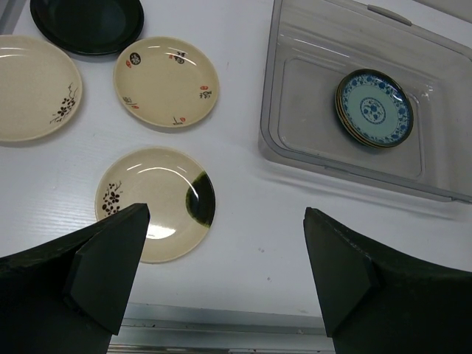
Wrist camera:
[request] How far forward until the jaws are level with the black plate at pixel (87, 27), in centimetres? Leave out the unit.
[reply] 35.6
[request] How far does the hand need to go straight ahead to be even with the patched cream plate at pixel (40, 77), in centimetres? Leave out the unit.
[reply] 26.6
[request] Operator question: is the black plate at pixel (87, 27) to the gripper's left in this view?
[reply] yes
[request] Looking down from my wrist, is the patched cream plate at pixel (40, 77) off to my left?
[reply] yes
